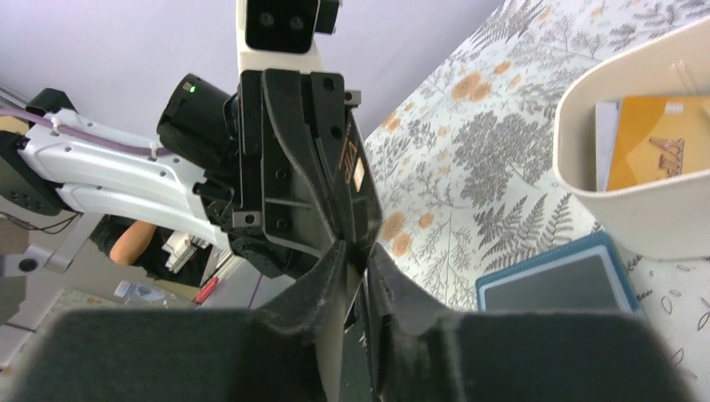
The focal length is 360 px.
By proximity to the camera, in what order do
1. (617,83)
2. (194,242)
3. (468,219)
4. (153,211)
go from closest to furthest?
(617,83), (468,219), (153,211), (194,242)

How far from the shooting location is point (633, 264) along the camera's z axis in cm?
22.4

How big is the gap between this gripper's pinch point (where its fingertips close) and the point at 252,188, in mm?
109

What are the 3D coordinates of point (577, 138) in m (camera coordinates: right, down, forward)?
(0.139, -0.042, 0.229)

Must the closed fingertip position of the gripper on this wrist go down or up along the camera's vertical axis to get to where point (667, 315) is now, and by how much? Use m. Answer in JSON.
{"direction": "down", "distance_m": 0.043}

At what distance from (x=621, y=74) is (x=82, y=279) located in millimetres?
2385

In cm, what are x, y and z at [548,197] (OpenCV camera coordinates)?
(15.7, -0.7, 29.7)

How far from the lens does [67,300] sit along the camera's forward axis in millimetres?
1893

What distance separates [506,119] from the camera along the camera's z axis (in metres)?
0.392

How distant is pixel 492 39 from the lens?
1.656ft

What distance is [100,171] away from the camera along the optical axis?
35.2 cm

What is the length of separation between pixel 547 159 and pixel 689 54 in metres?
0.128

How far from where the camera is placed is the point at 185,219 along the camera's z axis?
39.2cm

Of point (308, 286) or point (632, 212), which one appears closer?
point (308, 286)

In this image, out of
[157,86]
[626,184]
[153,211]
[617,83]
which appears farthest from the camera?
[157,86]

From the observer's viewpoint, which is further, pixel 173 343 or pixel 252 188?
pixel 252 188

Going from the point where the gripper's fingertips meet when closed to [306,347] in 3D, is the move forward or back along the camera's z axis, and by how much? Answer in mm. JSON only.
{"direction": "back", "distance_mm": 102}

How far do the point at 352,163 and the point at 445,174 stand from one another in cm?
29.2

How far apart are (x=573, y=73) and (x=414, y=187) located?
205 mm

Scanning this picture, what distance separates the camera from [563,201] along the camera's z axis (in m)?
0.284

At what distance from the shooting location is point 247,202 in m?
0.228

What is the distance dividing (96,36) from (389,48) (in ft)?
1.541

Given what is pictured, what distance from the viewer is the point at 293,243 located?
199mm

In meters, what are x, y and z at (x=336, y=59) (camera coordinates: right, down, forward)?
(-0.038, -0.249, 0.616)

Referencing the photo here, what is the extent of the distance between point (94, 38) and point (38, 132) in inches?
12.69

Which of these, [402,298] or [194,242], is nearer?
[402,298]

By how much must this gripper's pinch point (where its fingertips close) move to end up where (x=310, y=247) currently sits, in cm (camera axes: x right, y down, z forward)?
(-2.4, 0.3, 3.7)
